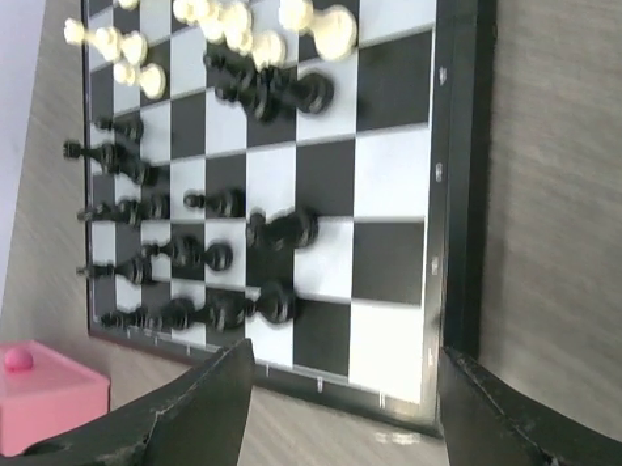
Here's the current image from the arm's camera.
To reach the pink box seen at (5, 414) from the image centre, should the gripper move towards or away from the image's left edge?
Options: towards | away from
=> towards
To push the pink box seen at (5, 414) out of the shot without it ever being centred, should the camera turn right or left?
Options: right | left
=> right
